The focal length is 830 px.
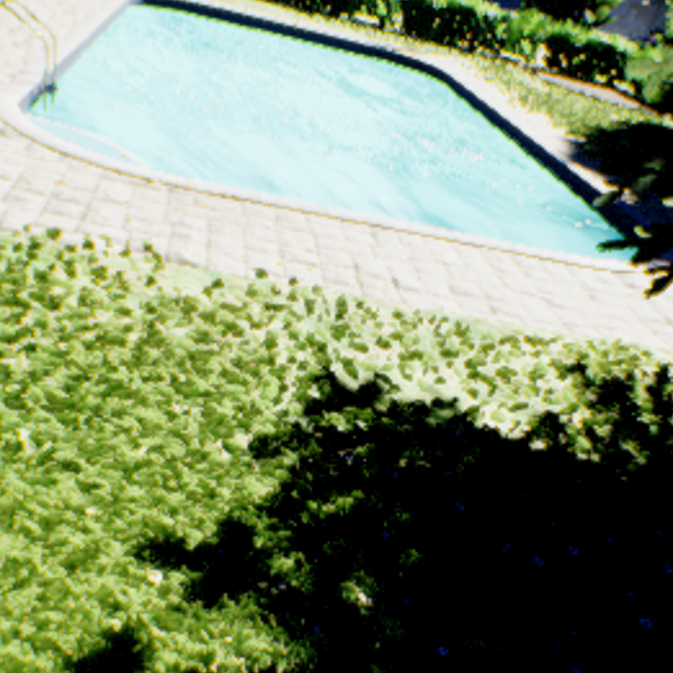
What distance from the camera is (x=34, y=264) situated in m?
7.08

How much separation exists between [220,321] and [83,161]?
163 inches

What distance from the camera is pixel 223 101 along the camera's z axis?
29.1 meters

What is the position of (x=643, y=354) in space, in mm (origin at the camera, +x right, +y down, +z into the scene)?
(3163, 203, 8441)

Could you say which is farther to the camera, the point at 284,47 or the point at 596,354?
the point at 284,47

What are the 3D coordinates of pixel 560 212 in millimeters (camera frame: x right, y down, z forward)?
(4611, -2479, 17173)

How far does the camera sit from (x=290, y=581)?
13.7 feet

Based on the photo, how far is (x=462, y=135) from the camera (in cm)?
2450

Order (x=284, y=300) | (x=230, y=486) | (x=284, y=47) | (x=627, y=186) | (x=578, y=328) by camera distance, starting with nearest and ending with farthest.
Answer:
(x=230, y=486) → (x=627, y=186) → (x=284, y=300) → (x=578, y=328) → (x=284, y=47)

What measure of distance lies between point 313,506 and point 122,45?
23231mm

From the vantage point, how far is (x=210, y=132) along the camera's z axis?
81.3ft

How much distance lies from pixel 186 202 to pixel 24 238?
7.62 ft

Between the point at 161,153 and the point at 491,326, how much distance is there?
14362 mm

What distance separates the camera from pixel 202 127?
25.3 meters

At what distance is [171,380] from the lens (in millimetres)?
5682

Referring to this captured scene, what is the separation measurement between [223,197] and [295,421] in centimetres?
494

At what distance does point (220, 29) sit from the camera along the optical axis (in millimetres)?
28102

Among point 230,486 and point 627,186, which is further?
point 627,186

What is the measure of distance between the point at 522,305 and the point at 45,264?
15.9 ft

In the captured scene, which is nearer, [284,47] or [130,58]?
[130,58]

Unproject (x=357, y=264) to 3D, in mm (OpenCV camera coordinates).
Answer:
(230, -741, 8927)

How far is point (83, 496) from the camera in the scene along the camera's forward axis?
4.45 meters

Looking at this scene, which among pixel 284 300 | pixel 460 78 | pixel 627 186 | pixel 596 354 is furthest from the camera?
pixel 460 78
